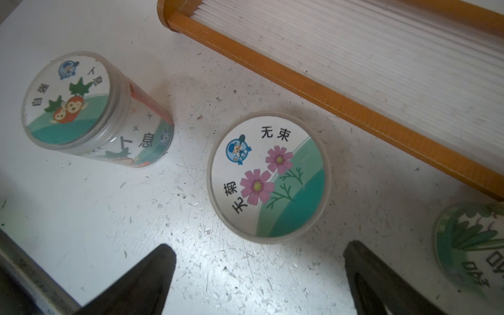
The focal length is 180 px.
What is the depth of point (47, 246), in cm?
20.5
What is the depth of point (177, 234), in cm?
19.7
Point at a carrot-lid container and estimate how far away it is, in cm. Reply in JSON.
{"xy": [73, 106], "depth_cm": 14.1}
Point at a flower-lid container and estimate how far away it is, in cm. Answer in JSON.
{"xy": [268, 174], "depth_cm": 11.7}
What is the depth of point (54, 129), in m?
0.138
